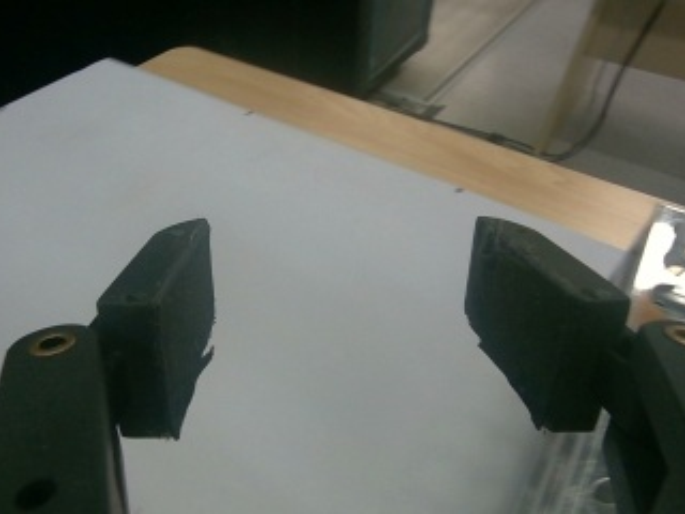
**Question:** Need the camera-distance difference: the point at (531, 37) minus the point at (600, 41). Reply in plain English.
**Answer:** The point at (531, 37) is farther by 37.9 inches.

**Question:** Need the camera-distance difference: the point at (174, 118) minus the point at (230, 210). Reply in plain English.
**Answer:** The point at (174, 118) is farther by 3.0 inches.

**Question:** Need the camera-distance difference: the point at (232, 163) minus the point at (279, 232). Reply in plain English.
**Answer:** The point at (232, 163) is farther by 2.0 inches.

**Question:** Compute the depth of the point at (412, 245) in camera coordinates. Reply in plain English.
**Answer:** It's roughly 12.3 inches from the lens.

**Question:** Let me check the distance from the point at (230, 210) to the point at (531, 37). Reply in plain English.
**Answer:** Just about 92.7 inches.

